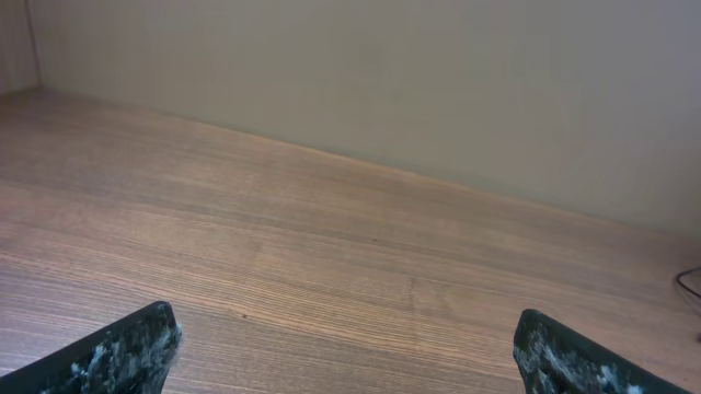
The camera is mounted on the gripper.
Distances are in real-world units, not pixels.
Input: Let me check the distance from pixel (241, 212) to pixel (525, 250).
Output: 384 millimetres.
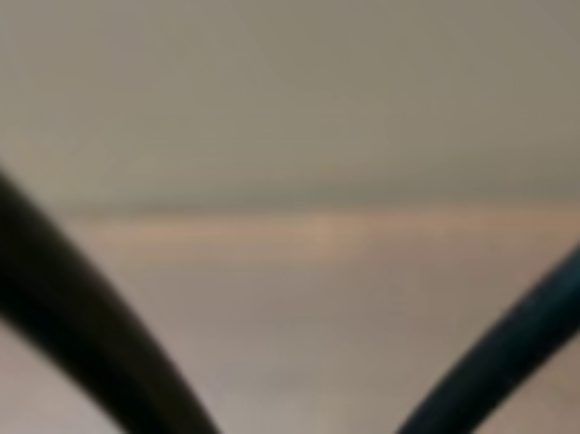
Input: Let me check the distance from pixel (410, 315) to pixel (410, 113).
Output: 115 millimetres.
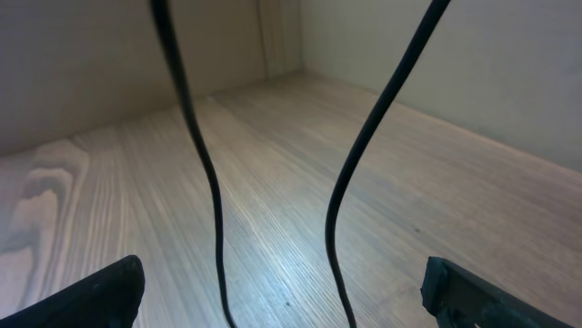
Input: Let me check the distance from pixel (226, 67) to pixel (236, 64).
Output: 28 millimetres.
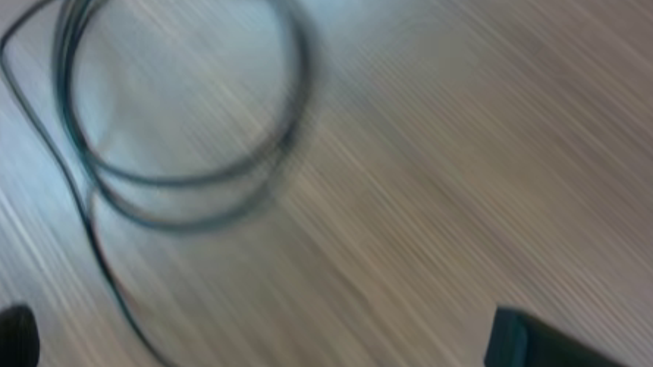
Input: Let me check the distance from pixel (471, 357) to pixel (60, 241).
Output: 217 millimetres.
